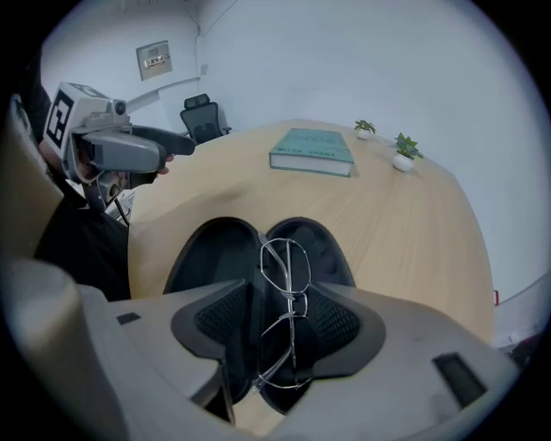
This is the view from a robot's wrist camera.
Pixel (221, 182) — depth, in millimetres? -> The depth is 261 mm.
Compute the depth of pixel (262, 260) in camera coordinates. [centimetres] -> About 13.3 cm.
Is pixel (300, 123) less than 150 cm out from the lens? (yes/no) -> Yes
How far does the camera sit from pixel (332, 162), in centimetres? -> 23.3 cm.
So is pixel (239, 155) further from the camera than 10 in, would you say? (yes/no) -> Yes
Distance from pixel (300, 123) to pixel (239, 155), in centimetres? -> They're about 53.1 cm apart.
